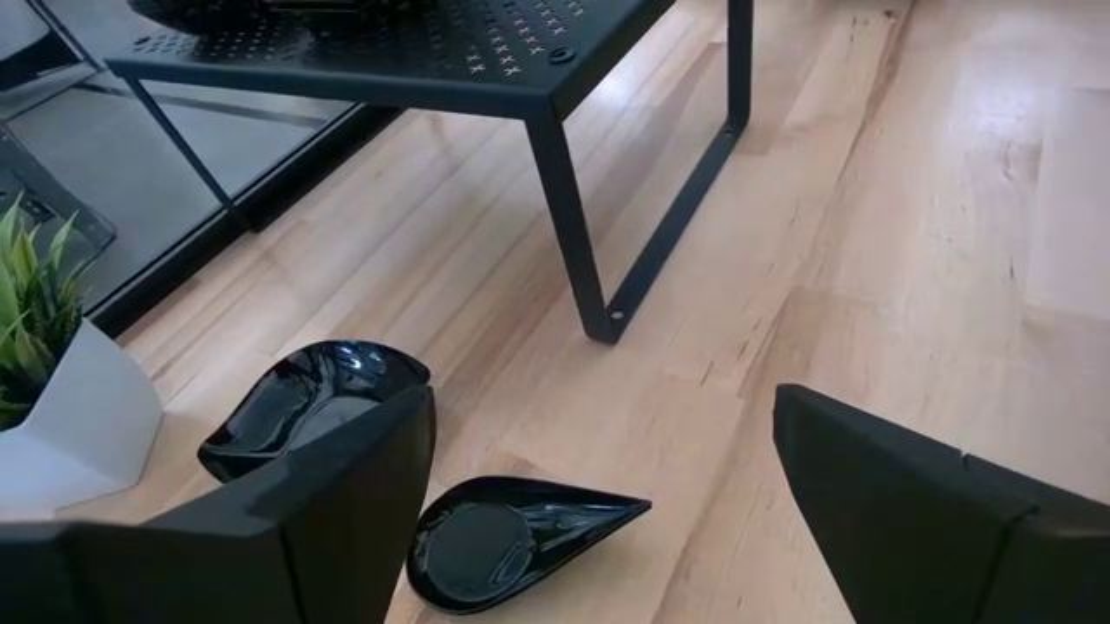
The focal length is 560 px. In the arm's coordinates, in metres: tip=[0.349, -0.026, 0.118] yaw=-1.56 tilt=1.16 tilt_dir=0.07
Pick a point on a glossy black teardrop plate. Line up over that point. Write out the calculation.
Glossy black teardrop plate: at (507, 527)
Going straight down, the gripper lands: below the picture
Gap right in the picture ≈ -0.050 m
Gap up in the picture ≈ 0.037 m
Picture right, in the arm's axes = (cos(yaw), sin(yaw)) = (cos(-1.56), sin(-1.56)) = (0.011, -1.000)
Picture up, in the arm's axes = (-sin(yaw), cos(yaw)) = (1.000, 0.011)
Move = gap right × picture right + gap up × picture up = -0.050 × (0.011, -1.000) + 0.037 × (1.000, 0.011) = (0.036, 0.050) m
Target = tip + move = (0.349, -0.026) + (0.036, 0.050) = (0.385, 0.024) m
Distance to move = √(0.036² + 0.050²) = 0.062 m
Lined up already (within 0.02 m)? 0.062 ≥ 0.02, so no
